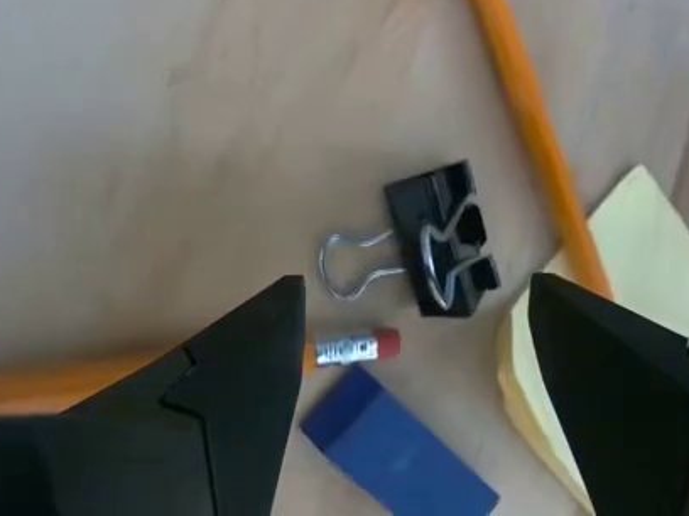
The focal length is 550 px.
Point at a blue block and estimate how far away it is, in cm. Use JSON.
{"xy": [367, 432], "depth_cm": 12.1}
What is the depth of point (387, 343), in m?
0.127
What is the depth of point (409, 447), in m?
0.125
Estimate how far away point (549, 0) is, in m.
0.145
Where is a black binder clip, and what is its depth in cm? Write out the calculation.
Location: (438, 223)
Edges: (321, 277), (486, 233)
Span in the image = √((486 − 321)² + (277 − 233)²) = 171 px
Physical span ≈ 4.1 cm
Distance from the camera = focal length × physical span / span in the image = 550 × 4.1 / 171 = 13.2 cm
